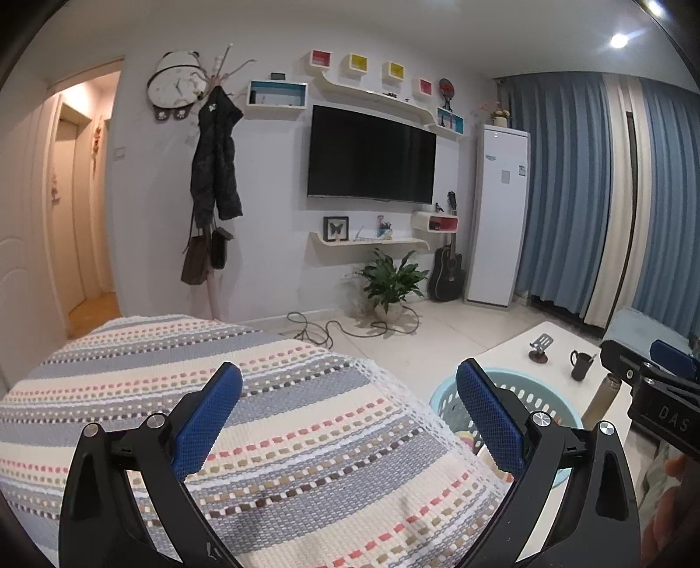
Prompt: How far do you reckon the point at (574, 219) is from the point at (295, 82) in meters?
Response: ~2.6 m.

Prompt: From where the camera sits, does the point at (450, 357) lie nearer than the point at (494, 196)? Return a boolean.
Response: True

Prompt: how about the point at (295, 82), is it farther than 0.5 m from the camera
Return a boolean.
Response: True

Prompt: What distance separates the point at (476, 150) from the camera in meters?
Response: ~2.4 m.

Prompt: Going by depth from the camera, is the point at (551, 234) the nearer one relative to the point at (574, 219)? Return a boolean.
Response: False

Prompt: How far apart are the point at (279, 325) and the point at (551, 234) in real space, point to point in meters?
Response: ~2.7 m.

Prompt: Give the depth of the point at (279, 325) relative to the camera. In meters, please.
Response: ~1.9 m.

